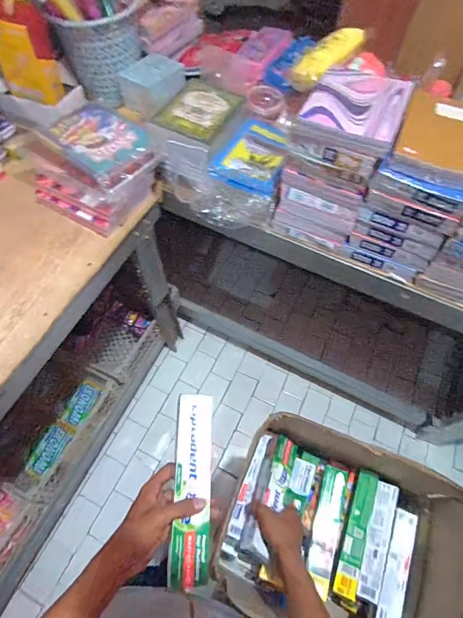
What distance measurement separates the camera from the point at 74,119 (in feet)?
2.656

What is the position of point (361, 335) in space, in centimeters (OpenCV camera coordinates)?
(55.9, 11.5, 152.4)

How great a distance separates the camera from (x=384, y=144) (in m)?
0.577

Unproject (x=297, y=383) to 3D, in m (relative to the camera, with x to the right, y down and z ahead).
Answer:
(0.266, 0.300, 1.439)

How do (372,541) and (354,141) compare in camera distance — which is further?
(372,541)

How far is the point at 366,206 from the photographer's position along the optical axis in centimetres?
67.1

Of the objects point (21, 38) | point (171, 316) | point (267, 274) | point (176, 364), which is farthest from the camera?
point (267, 274)

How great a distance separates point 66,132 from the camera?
778mm

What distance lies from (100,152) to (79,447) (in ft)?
2.852

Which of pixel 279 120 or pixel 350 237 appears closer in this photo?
pixel 350 237

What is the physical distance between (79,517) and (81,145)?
1166 millimetres

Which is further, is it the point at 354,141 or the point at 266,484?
the point at 266,484

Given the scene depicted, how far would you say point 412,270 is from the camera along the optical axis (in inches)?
28.73

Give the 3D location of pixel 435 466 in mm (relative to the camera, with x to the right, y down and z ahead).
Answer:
(742, 574, 1296)

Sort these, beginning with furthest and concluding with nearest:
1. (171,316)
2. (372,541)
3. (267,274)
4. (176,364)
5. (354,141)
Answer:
(267,274)
(176,364)
(171,316)
(372,541)
(354,141)

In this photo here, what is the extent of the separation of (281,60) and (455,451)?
4.631 ft

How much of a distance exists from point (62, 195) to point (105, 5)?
0.554 meters

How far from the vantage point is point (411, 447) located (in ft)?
4.381

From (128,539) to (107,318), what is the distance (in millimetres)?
1011

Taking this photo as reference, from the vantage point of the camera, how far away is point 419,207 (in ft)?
2.043

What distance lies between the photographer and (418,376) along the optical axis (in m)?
1.380

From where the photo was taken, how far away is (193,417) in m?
0.492

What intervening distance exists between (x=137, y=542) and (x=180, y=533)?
5.2cm
